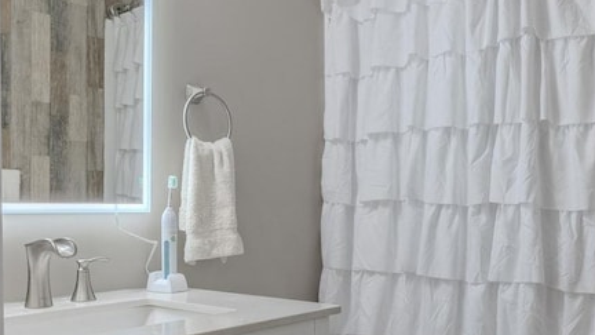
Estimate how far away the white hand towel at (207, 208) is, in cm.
182.7
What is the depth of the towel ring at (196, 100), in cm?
187.5
